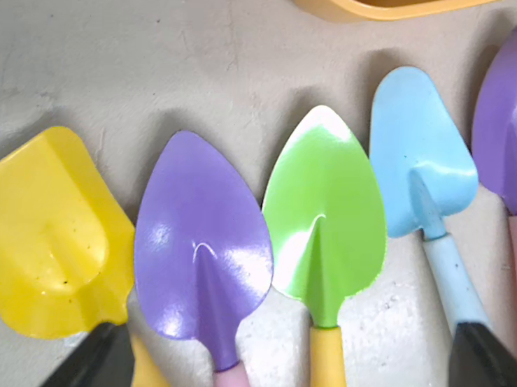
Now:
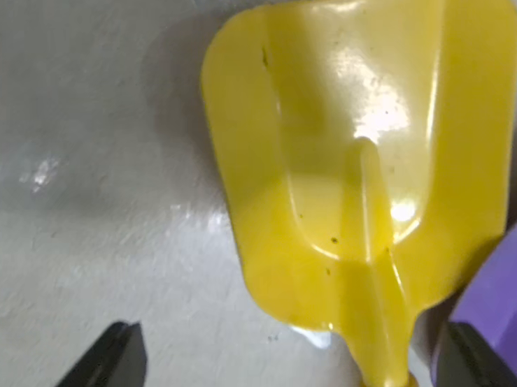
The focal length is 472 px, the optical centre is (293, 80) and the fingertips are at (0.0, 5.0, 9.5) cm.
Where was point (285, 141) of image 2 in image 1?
[8, 244]
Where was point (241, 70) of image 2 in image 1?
out of view
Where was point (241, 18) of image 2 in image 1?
out of view
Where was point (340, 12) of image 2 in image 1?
out of view
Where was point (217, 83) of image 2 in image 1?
out of view
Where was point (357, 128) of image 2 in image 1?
[42, 218]
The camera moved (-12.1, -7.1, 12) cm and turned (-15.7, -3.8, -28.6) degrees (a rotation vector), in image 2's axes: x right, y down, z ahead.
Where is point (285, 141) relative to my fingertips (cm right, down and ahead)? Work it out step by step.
Match in image 1: (8, 244)
Lens distortion: small
With the camera's turn undone = (8, 244) rotated by (15.7, 3.8, 28.6) degrees = (42, -28)
Disparity in x = 42 - 285 = -243 px
Pixels from centre = 42 - 293 = -251 px
Depth = (focal length · move right - pixels from centre · move ahead) / disparity = (472 · (-12.1) - (-251) · 12) / (-243) = (-5711.2 - (-3012)) / (-243) = -2699.2 / (-243) = 11.1 cm
Right of the camera = (x - centre x) · depth / focal length = (285 - 293) · 11.1 / 472 = -0.2 cm
Down from the camera = (y - centre y) · depth / focal length = (141 - 80) · 11.1 / 472 = 1.4 cm
Offset = (right, down, depth) - fingertips = (-0.2, 1.4, 11.1) - (0.0, 5.0, 9.5) = (-0.2, -3.6, 1.6) cm
Would the fingertips close on that exact spot? no
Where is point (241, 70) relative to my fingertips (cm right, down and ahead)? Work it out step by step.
Match in image 1: out of view, so can't triangulate
Depth ≈ 10.1 cm
Right of the camera = (x - centre x) · depth / focal length = (241 - 293) · 10.1 / 472 = -1.1 cm
Down from the camera = (y - centre y) · depth / focal length = (70 - 80) · 10.1 / 472 = -0.2 cm
Offset = (right, down, depth) - fingertips = (-1.1, -0.2, 10.1) - (0.0, 5.0, 9.5) = (-1.1, -5.2, 0.6) cm
Would the fingertips close on that exact spot? no
